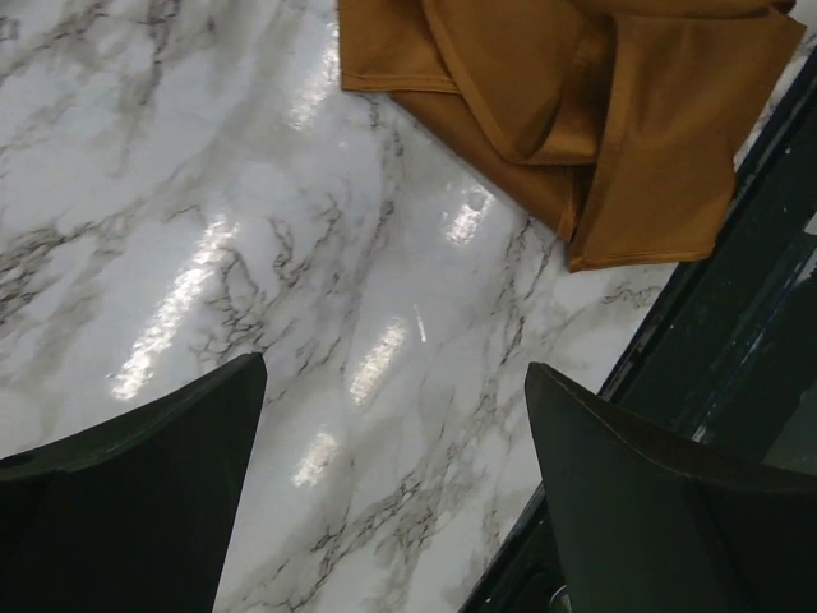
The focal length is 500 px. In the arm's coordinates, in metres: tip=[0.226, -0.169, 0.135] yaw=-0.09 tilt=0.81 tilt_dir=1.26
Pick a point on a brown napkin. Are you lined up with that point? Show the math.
Brown napkin: pixel (608, 111)
Going straight down, the gripper lands at: (349, 327)
Gap right in the image ≈ 0.113 m
Gap up in the image ≈ 0.103 m
Image right, in the arm's axes = (cos(yaw), sin(yaw)) = (cos(-0.09), sin(-0.09)) = (0.996, -0.090)
Image up, in the arm's axes = (-sin(yaw), cos(yaw)) = (0.090, 0.996)
Move = gap right × image right + gap up × image up = 0.113 × (0.996, -0.090) + 0.103 × (0.090, 0.996) = (0.122, 0.092) m
Target = tip + move = (0.226, -0.169) + (0.122, 0.092) = (0.348, -0.077) m
Distance to move = √(0.122² + 0.092²) = 0.153 m
Lined up (within 0.02 m)? 0.153 ≥ 0.02, so no
